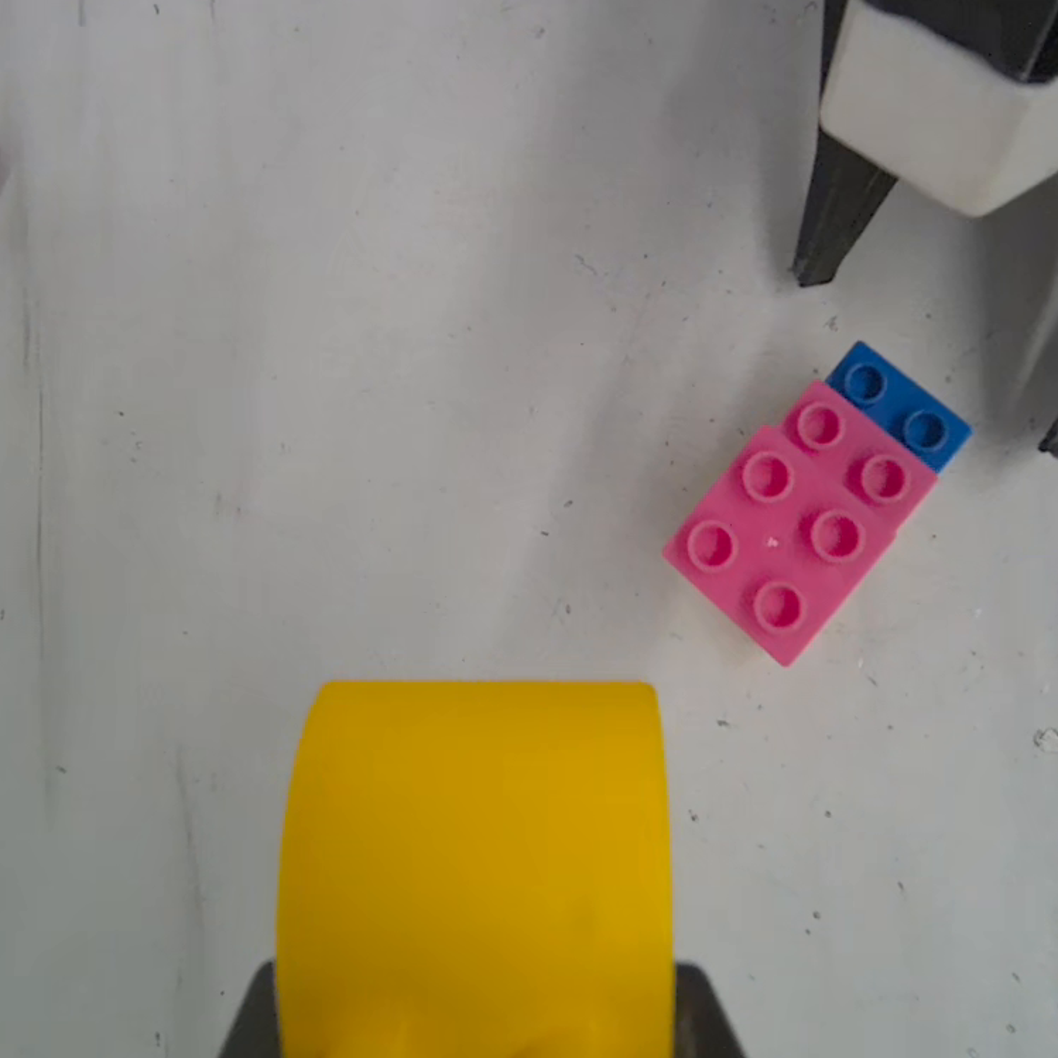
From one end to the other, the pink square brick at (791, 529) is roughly 4.8cm.
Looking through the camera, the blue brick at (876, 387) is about 21.5cm away.
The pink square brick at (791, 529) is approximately 3.3cm in width.
